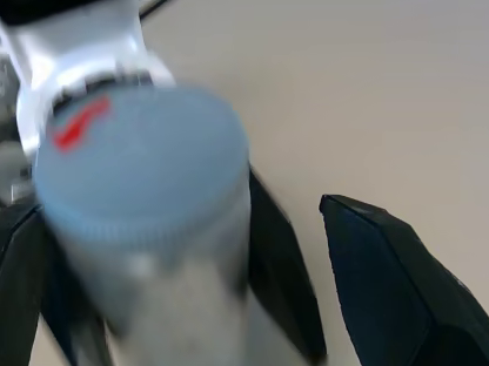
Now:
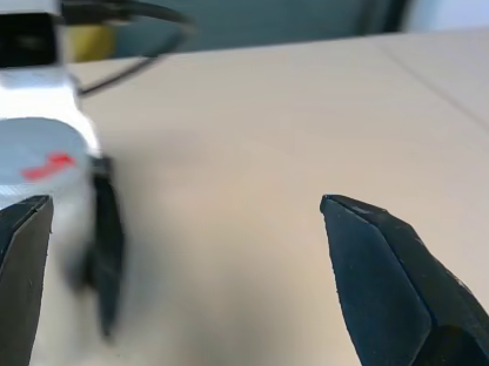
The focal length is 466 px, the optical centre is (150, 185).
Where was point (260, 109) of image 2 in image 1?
[297, 22]
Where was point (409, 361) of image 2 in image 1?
on the gripper
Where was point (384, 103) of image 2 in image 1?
out of view
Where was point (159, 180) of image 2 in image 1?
hidden
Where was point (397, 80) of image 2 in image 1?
out of view
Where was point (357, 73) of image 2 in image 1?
out of view
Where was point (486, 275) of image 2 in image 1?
out of view
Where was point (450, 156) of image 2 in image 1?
out of view
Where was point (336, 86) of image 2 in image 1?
out of view
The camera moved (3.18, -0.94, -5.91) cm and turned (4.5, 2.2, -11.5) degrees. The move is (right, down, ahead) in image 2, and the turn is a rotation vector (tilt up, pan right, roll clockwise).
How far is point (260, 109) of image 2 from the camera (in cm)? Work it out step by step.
Match in image 1: (297, 22)
Lens distortion: small
Without the rotation = (297, 22) rotated by (-4.5, -2.2, 11.5) degrees = (300, 93)
Disparity in x = 300 - 260 = 40 px
Pixels from centre = 300 - 150 = 150 px
Depth = (focal length · move right - pixels from centre · move ahead) / disparity = (466 · 3.18 - 150 · (-5.91)) / 40 = (1481.88 - (-886.5)) / 40 = 2368.38 / 40 = 59.2 cm
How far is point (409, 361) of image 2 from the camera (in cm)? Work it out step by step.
Match in image 1: it moves with the camera, so can't triangulate
Depth ≈ 8.1 cm
